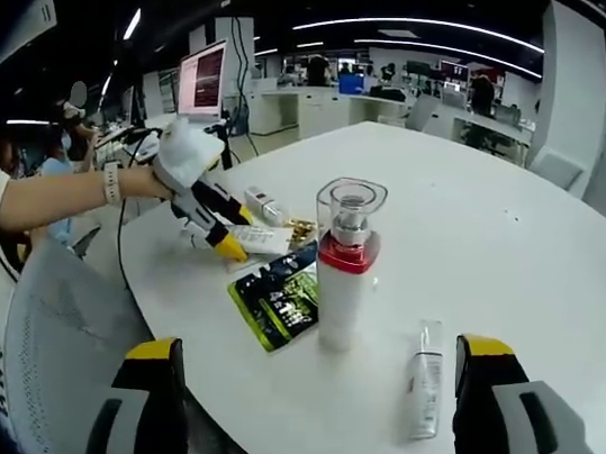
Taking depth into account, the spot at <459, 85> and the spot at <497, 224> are four hundred seventy centimetres apart.
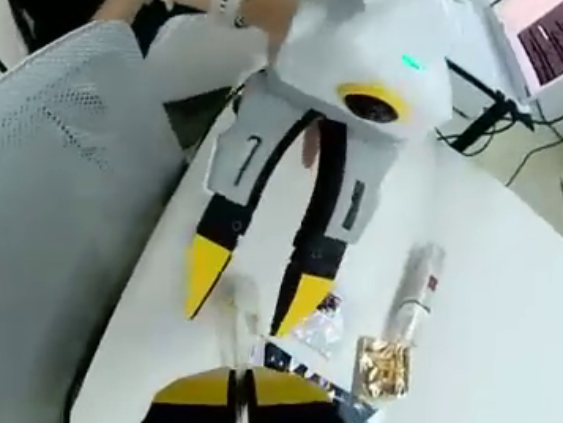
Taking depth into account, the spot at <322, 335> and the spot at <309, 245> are fifteen centimetres apart.
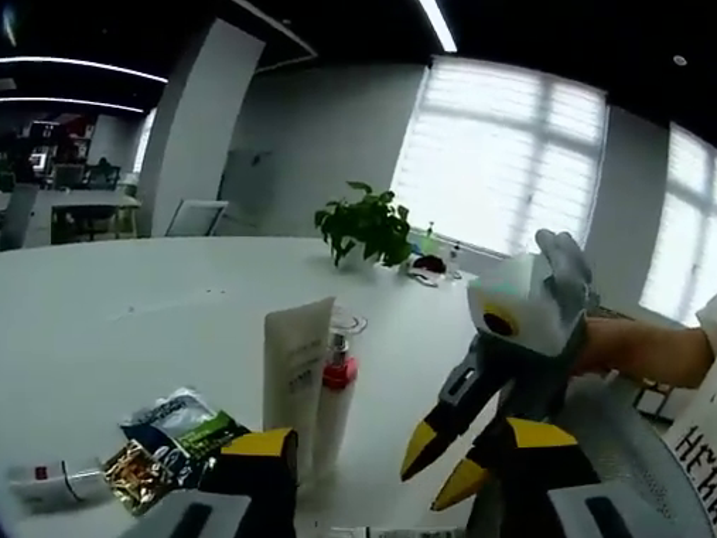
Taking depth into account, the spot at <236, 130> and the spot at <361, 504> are four hundred twelve centimetres apart.
